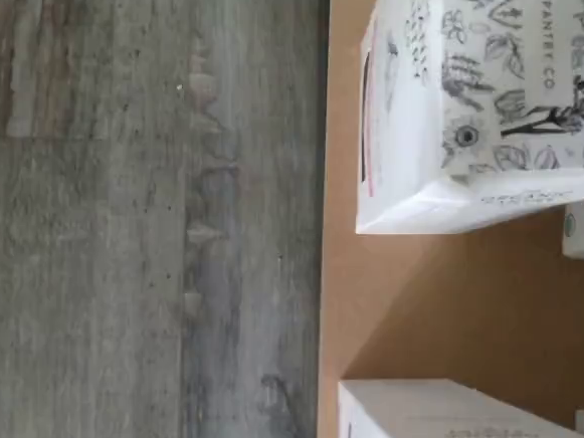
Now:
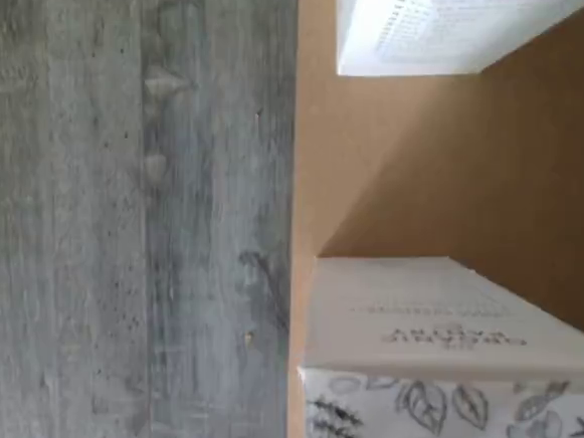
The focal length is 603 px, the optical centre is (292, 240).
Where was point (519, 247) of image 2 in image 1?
[503, 371]
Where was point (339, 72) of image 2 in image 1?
[357, 232]
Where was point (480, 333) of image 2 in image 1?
[507, 431]
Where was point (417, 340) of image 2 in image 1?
[468, 436]
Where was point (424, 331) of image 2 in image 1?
[469, 430]
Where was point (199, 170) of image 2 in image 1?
[229, 305]
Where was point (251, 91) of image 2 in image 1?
[274, 241]
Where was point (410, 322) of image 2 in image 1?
[457, 426]
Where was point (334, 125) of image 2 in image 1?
[352, 272]
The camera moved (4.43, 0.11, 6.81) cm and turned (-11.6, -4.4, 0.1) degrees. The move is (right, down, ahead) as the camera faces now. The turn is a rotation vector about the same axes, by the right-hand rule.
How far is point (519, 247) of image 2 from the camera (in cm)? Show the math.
Match in image 1: (503, 371)
Lens distortion: small
Corrected for the turn = (503, 371) rotated by (11.6, 4.4, -0.1) degrees = (551, 248)
Shift in x = 551 - 519 = 32 px
Pixels from centre = 551 - 292 = 259 px
Depth = (focal length * move right - pixels from centre * move ahead) / shift = (603 * 4.43 - 259 * 6.81) / 32 = (2671.29 - 1763.79) / 32 = 907.5 / 32 = 28.4 cm
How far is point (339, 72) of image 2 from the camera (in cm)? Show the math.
Match in image 1: (357, 232)
Lens distortion: small
Corrected for the turn = (357, 232) rotated by (11.6, 4.4, -0.1) degrees = (406, 107)
Shift in x = 406 - 339 = 67 px
Pixels from centre = 406 - 292 = 114 px
Depth = (focal length * move right - pixels from centre * move ahead) / shift = (603 * 4.43 - 114 * 6.81) / 67 = (2671.29 - 776.34) / 67 = 1894.95 / 67 = 28.3 cm
